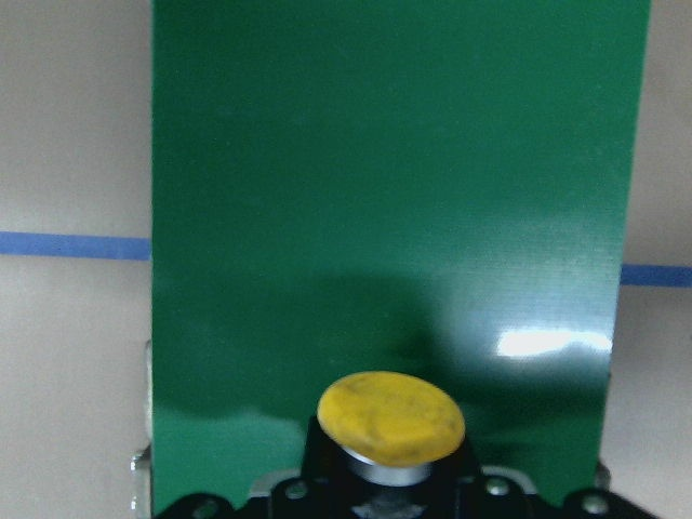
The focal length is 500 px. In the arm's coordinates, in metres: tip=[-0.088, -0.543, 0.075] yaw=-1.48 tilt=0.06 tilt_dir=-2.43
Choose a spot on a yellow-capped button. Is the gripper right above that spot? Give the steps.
Yellow-capped button: at (397, 421)
Spot straight below the gripper: (387, 441)
Error right in the picture ≈ 0.000 m
Error up in the picture ≈ 0.018 m
Picture right, in the arm's axes = (cos(yaw), sin(yaw)) = (cos(-1.48), sin(-1.48)) = (0.091, -0.996)
Picture up, in the arm's axes = (-sin(yaw), cos(yaw)) = (0.996, 0.091)
Move = error right * picture right + error up * picture up = 0.000 * (0.091, -0.996) + 0.018 * (0.996, 0.091) = (0.018, 0.002) m
New position = tip + move = (-0.088, -0.543) + (0.018, 0.002) = (-0.070, -0.541) m
Distance to move = sqrt(0.018^2 + 0.002^2) = 0.018 m
Lined up (within 0.02 m)? 0.018 < 0.02, so yes
